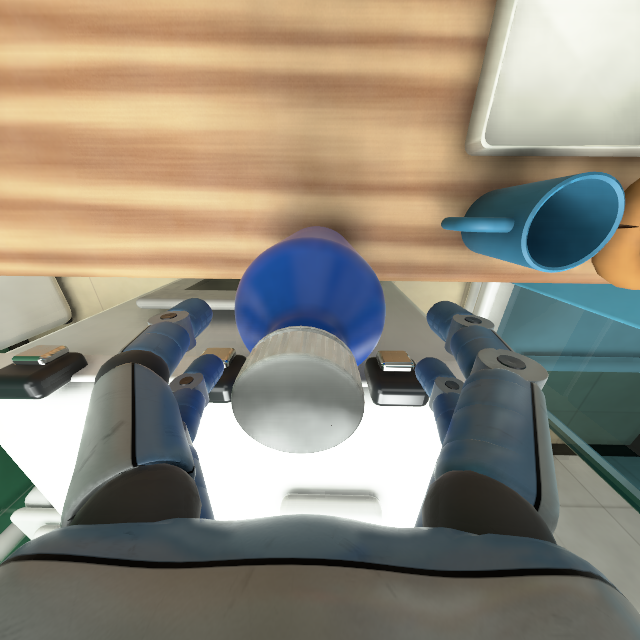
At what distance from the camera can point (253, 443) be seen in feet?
0.981

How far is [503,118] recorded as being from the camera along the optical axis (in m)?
0.208

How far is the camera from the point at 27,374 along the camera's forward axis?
9.09 inches

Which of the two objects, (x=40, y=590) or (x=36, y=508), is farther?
(x=36, y=508)

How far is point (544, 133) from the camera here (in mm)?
212

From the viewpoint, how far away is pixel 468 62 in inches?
7.66

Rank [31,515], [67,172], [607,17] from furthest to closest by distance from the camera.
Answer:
[31,515] > [67,172] > [607,17]

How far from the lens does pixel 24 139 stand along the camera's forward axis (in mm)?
222

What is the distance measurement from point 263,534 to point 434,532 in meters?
0.025

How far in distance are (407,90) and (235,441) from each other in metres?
0.424

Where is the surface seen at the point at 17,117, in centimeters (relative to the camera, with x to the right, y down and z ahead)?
(-28.8, -19.3, 21.5)

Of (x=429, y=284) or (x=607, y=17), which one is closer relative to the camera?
(x=607, y=17)

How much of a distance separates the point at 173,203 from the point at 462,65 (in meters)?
0.301

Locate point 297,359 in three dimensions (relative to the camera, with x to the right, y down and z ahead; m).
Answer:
(-0.006, 0.011, 0.062)

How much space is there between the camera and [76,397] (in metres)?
0.274

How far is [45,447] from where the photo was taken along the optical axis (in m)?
0.309

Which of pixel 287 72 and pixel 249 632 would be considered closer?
pixel 249 632

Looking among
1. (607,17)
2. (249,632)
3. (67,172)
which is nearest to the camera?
(249,632)

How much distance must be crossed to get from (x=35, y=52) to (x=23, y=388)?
307 mm

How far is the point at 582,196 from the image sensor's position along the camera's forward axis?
6.95 inches

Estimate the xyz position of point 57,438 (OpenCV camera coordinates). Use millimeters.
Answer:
(-350, 158, 301)

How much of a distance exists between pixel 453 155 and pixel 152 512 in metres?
0.311

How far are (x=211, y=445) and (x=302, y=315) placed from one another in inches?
11.93
